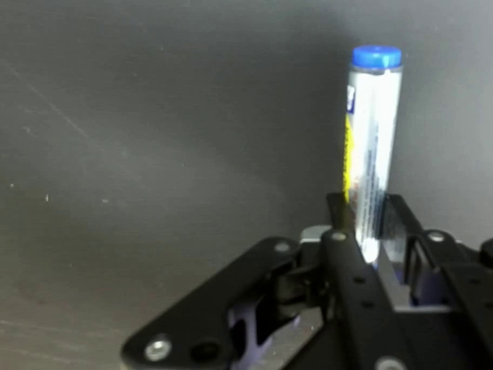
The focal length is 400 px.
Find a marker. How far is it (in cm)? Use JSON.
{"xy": [374, 85], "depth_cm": 13.6}
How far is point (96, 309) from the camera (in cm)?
24.8
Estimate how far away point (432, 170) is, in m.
0.19
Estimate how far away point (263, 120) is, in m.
0.18
